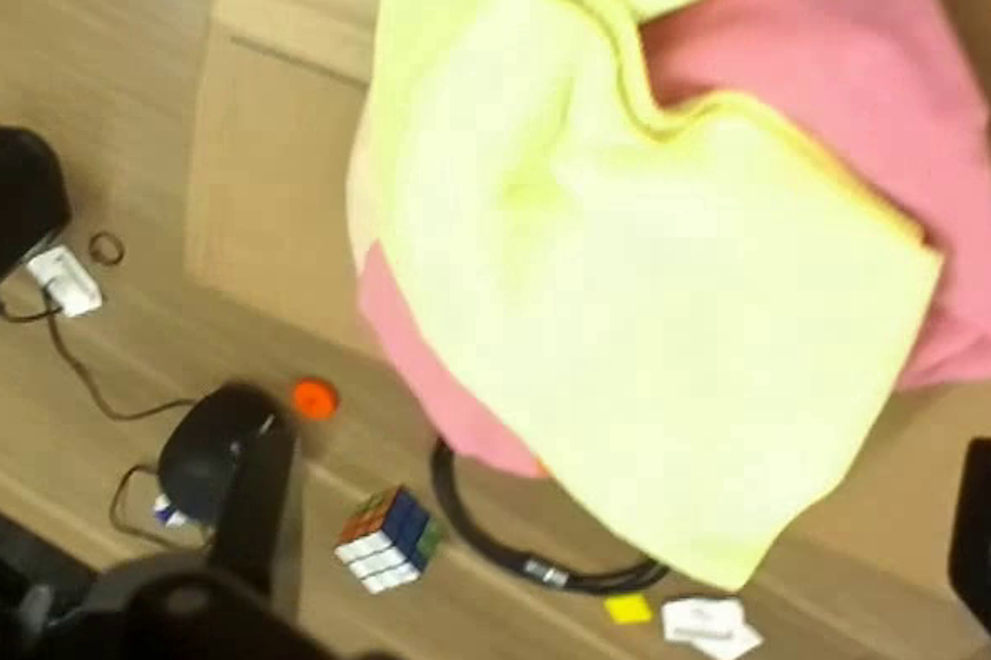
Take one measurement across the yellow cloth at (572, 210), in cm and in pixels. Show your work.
Actual size ≈ 16.0 cm
Endpoints: (386, 251), (827, 154)
Size in pixels = √((827 − 386)² + (251 − 154)²) = 452 px
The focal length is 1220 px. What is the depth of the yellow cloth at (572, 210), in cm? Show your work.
Distance = focal length × actual size ÷ size in pixels = 1220 × 16.0 ÷ 452 = 43.2 cm
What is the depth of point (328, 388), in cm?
103.3
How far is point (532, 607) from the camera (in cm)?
110.7
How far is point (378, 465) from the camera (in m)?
1.073
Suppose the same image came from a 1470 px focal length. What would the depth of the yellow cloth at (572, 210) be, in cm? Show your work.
Distance = focal length × actual size ÷ size in pixels = 1470 × 16.0 ÷ 452 = 52.0 cm
